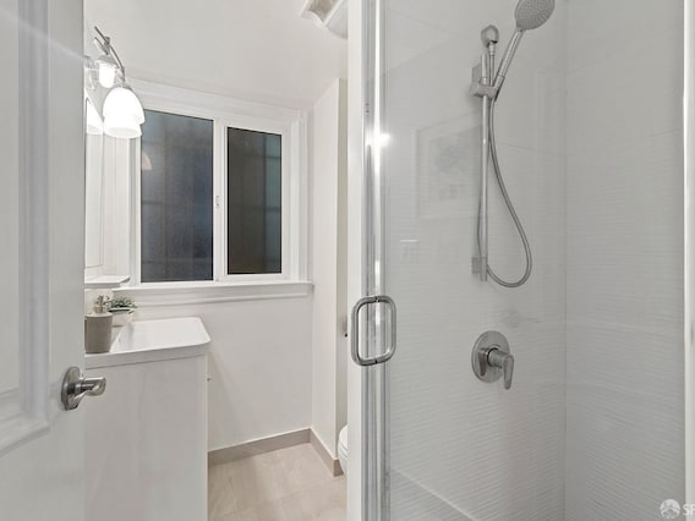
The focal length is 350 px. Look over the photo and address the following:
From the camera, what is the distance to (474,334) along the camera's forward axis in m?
1.05

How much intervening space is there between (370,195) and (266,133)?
60.7 inches

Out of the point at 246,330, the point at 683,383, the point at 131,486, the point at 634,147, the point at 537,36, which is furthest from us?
the point at 246,330

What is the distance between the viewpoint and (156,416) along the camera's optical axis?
1.26 metres

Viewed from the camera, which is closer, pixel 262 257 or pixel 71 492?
pixel 71 492

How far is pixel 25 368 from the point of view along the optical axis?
19.5 inches

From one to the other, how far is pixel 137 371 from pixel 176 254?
961 millimetres

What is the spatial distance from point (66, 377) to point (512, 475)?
1.18 meters

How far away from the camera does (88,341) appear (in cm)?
120

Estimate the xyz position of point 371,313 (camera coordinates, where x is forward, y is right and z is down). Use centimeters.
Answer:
(100, 7, 15)

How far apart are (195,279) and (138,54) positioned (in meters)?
1.17

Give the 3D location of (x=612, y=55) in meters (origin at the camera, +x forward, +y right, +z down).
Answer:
(0.86, 0.66, -0.51)

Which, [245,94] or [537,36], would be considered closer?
[537,36]

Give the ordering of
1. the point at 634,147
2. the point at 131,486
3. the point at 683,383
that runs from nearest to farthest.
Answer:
the point at 683,383, the point at 634,147, the point at 131,486

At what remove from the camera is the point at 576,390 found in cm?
98

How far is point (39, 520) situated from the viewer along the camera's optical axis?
1.71 ft

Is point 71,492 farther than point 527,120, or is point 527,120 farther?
point 527,120

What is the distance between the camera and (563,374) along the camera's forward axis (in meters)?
1.01

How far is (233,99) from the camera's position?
2103 mm

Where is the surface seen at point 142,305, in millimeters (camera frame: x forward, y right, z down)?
(1837, -1063, 232)

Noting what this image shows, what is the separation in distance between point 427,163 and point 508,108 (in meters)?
0.29

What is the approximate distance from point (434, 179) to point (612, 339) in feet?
2.04

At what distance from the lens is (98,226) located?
62.4 inches
